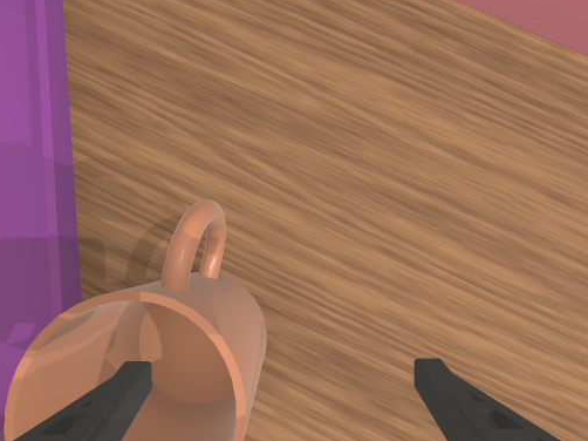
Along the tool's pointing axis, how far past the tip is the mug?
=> 11.1cm
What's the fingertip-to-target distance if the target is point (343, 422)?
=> 13.8cm
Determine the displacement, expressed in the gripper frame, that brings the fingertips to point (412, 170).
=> Right: 7.9cm, up: 5.8cm, forward: 13.2cm
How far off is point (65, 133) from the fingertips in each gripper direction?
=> Left: 13.0cm, up: 8.0cm, forward: 13.4cm
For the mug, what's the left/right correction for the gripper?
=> Left: 6.1cm
